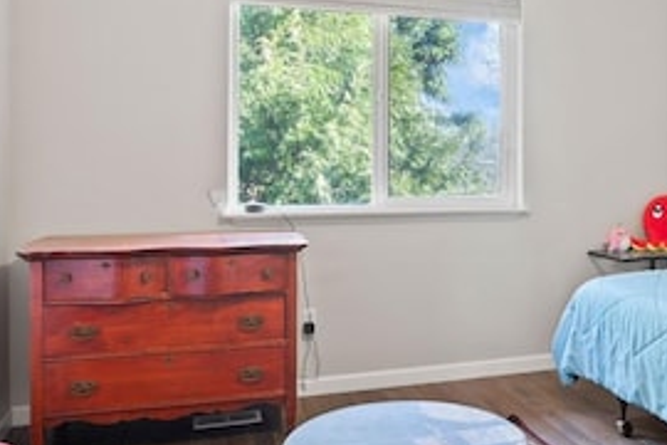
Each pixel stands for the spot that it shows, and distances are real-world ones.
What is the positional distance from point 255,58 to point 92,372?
158cm

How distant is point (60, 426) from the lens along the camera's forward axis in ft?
10.5

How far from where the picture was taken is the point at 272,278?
3017mm

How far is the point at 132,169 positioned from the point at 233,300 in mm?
858

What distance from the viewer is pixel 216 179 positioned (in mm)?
3518

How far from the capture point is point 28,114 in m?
3.37

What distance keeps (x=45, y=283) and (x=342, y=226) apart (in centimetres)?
132

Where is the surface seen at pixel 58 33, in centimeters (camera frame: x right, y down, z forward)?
(-116, -82, 337)

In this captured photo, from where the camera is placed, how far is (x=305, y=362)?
3615 mm

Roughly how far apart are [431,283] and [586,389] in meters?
0.93

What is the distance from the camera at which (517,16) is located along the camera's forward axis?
3736mm

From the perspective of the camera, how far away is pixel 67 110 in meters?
3.40

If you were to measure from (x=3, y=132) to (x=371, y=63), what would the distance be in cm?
165

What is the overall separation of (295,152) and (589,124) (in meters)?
1.61

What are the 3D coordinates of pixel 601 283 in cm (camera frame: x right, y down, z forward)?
(115, 26, 301)

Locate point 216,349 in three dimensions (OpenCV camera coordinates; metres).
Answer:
(-0.44, 0.49, 3.00)

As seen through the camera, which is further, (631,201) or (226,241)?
(631,201)

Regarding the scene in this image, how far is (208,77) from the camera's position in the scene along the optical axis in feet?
11.5

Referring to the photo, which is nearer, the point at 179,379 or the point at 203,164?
the point at 179,379

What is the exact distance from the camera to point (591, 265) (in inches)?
154
